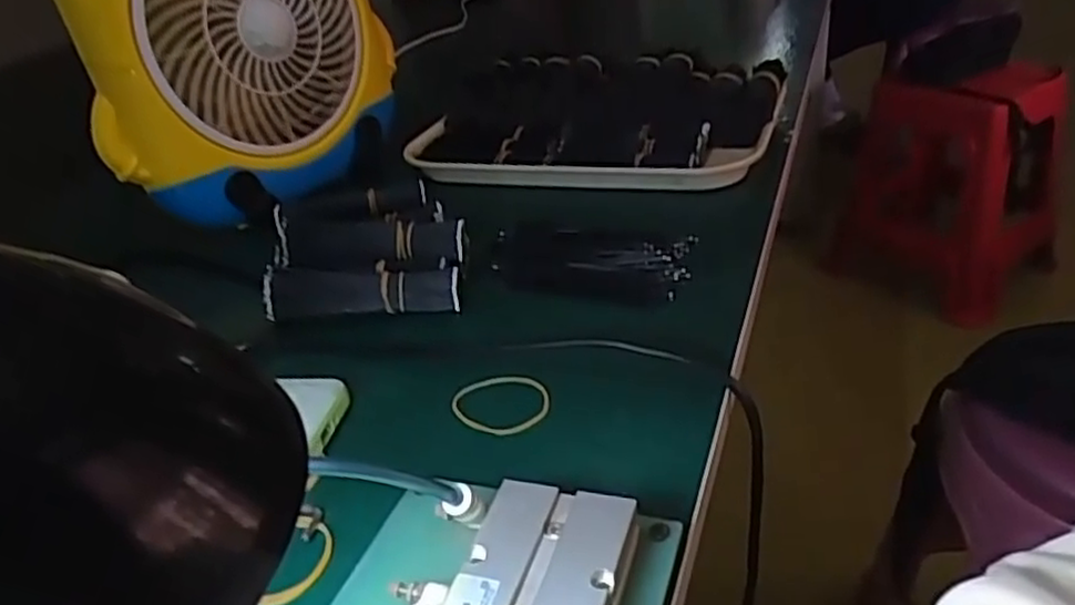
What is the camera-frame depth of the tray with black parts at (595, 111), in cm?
66.5
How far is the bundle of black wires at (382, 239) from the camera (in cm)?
50.6
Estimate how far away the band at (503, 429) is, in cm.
40.0
